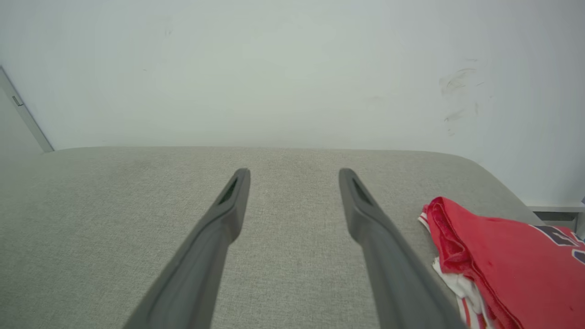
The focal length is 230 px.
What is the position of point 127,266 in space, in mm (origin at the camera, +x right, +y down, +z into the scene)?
(-191, 123, 253)

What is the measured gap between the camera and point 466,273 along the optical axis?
0.207 meters

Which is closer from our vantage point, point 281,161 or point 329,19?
point 281,161

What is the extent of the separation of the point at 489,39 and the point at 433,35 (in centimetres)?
12.8

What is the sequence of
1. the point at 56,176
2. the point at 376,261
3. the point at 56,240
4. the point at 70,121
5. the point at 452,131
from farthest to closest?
the point at 70,121, the point at 452,131, the point at 56,176, the point at 56,240, the point at 376,261

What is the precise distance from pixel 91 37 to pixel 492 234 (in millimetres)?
974

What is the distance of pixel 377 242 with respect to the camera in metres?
0.071

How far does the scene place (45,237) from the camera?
0.960ft

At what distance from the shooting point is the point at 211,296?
64 mm

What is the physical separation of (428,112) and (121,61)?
0.876m

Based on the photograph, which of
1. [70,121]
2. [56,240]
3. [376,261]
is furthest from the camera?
[70,121]

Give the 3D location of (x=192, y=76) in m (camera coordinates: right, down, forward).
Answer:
(-0.279, -0.239, 0.624)

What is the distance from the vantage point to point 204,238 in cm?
6.9

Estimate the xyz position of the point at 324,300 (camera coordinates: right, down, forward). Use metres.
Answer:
(0.033, 0.137, 0.217)

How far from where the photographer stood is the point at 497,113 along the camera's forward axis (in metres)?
0.572

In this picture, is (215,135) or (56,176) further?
(215,135)

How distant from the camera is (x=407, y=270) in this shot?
6.2 centimetres

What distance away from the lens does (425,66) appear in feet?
1.776

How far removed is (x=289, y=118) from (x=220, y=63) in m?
0.235

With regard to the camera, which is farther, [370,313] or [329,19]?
[329,19]

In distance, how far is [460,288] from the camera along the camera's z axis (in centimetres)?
21.8

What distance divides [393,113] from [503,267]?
47.7 cm

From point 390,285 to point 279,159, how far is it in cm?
40.0
